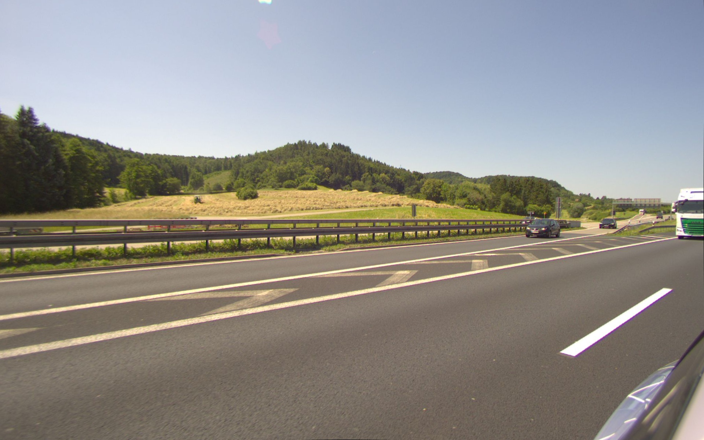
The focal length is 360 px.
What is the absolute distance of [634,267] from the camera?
10.9 m

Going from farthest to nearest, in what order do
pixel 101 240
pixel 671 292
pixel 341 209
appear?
pixel 341 209 > pixel 101 240 > pixel 671 292

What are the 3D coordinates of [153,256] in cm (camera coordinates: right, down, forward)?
(-639, 130, 1201)

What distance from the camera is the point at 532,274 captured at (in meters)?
9.41

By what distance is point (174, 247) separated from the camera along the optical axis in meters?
13.3

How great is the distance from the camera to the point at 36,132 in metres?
57.3

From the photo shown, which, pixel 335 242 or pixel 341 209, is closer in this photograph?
pixel 335 242

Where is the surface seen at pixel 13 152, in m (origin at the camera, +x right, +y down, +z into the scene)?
(-49.06, -8.91, 53.44)

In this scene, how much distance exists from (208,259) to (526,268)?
1003 centimetres

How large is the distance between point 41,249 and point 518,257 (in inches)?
619

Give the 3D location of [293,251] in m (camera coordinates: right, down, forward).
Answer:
(-2.17, 1.40, 14.70)

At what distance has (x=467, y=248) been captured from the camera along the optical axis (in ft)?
56.7

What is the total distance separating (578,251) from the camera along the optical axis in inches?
631

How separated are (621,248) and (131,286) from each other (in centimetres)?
2071

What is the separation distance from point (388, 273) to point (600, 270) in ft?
20.3

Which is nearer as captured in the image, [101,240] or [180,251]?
[101,240]

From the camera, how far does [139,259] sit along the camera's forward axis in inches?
443

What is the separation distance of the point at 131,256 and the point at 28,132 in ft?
202

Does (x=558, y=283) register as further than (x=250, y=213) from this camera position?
No

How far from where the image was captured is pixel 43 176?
5983 cm

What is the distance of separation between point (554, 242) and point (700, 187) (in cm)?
1872

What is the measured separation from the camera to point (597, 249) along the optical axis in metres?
16.9

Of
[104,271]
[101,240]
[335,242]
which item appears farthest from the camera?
[335,242]
